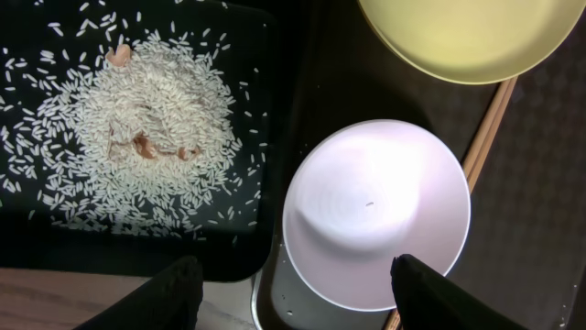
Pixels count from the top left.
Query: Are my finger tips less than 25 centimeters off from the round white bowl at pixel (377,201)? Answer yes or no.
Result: Yes.
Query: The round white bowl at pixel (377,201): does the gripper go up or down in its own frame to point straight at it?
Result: Down.
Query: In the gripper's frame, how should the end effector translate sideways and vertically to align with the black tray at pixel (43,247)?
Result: Left 6.2 inches and down 2.2 inches.
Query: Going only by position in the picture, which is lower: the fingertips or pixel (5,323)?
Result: Pixel (5,323).
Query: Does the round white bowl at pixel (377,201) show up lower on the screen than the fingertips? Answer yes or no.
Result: No.
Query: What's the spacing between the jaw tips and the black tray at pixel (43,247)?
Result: Approx. 7.2 inches.
